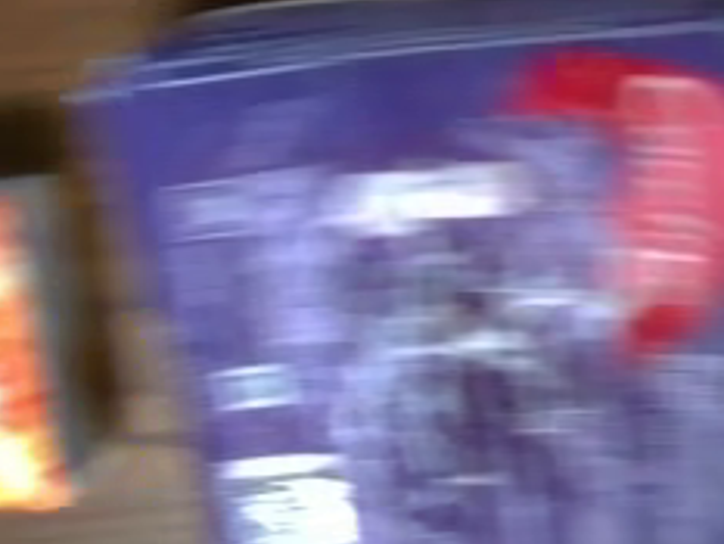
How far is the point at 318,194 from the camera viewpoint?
182mm

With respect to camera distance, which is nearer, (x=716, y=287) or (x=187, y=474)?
(x=716, y=287)

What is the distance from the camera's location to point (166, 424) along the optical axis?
26.7 centimetres

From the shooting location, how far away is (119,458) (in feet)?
0.896

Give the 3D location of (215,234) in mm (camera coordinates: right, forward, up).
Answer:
(-25, 189, 7)

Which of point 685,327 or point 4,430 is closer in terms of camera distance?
point 685,327

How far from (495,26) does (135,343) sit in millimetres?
132

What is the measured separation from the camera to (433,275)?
0.597 ft

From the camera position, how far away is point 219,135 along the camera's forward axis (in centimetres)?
18.4

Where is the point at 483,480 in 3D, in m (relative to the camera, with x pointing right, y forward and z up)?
(0.024, 0.193, -0.040)

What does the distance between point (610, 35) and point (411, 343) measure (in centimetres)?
6.6

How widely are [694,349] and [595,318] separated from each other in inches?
0.77

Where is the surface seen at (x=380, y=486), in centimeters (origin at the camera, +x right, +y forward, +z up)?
(0.4, 19.7, -4.1)

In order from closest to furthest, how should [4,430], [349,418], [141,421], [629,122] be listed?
[629,122] → [349,418] → [4,430] → [141,421]

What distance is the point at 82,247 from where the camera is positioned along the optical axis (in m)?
0.256

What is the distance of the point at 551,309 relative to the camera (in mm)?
180

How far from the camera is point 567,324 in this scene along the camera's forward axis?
0.181 meters

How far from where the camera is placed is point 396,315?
186 mm

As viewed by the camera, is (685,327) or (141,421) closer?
(685,327)

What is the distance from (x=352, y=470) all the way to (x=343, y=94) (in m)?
0.072

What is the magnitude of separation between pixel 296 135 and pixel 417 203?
0.079 ft

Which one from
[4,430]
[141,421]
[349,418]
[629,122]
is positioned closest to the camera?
[629,122]

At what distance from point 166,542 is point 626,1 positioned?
0.187m
